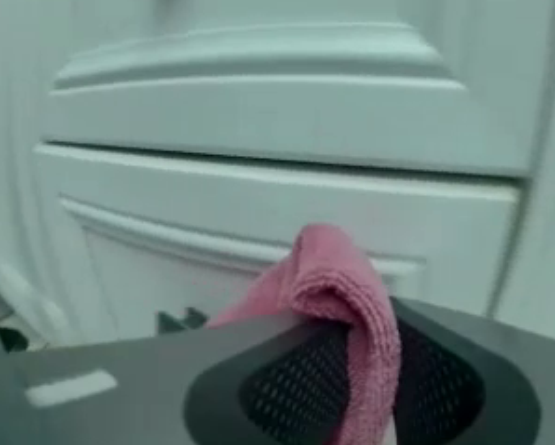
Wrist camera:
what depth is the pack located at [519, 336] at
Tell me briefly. I don't see the pack anywhere in the frame.
